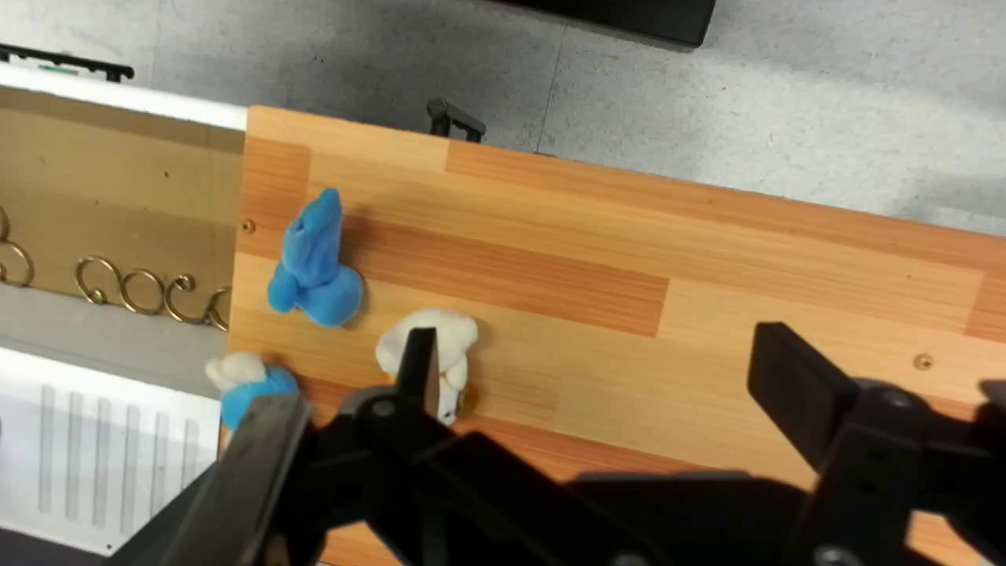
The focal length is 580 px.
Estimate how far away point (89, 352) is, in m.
0.366
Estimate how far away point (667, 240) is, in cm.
28.4
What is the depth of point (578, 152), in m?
0.846
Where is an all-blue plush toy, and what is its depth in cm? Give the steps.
Position in the image: (316, 285)
Edges: (308, 314), (341, 208)
Size in pixels = √((341 - 308)² + (314 - 208)²) = 111 px
Real size ≈ 5.6 cm
Distance = focal length × real size / size in pixels = 580 × 5.6 / 111 = 29.3 cm
